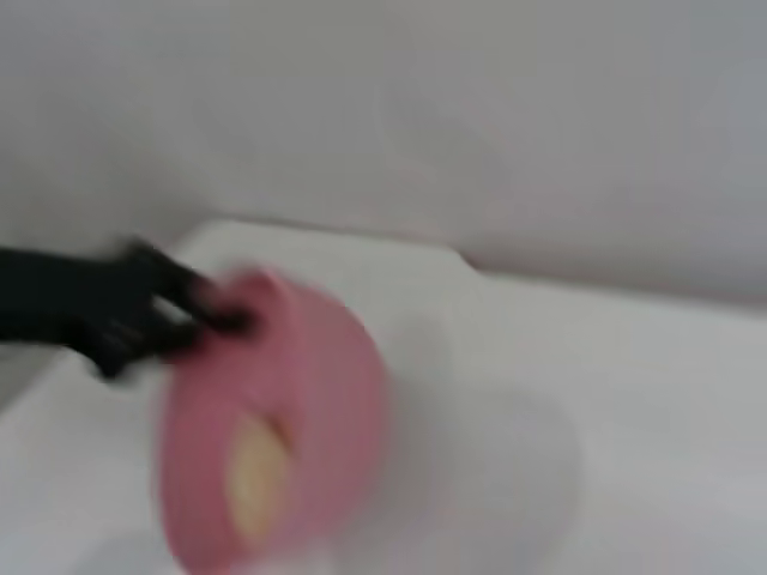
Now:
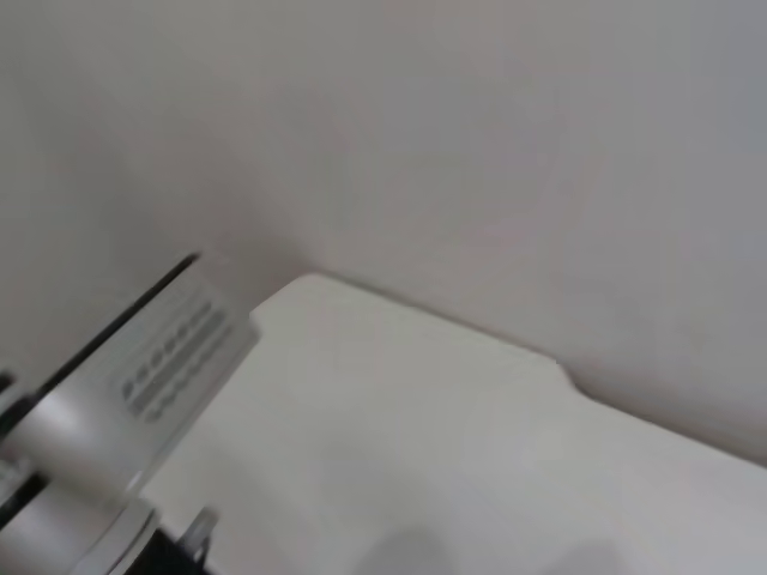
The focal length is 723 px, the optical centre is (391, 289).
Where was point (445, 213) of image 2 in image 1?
[287, 94]
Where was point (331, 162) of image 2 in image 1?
[167, 68]
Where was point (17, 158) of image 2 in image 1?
out of view
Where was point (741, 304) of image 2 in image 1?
[560, 112]
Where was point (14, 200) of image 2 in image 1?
out of view
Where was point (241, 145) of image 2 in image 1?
[79, 74]
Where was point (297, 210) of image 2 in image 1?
[153, 131]
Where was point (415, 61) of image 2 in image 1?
out of view
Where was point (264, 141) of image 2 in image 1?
[98, 64]
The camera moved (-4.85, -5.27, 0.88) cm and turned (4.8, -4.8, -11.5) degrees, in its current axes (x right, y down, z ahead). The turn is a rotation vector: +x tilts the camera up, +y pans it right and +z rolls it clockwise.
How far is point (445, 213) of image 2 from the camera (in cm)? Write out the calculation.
Same point in image 1: (287, 94)
Lens distortion: small
Without the rotation = (287, 94) rotated by (-4.8, 4.8, 11.5) degrees = (383, 148)
Parallax in y = 148 - 213 = -65 px
Pixels from centre = 148 - 289 = -141 px
Depth = (focal length * move down - pixels from centre * move ahead) / parallax = (723 * (-5.27) - (-141) * 0.88) / (-65) = (-3810.21 - (-124.08)) / (-65) = -3686.13 / (-65) = 56.7 cm
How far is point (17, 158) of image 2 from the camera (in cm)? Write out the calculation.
Same point in image 1: out of view, so can't triangulate
Estimated depth ~ 99.5 cm
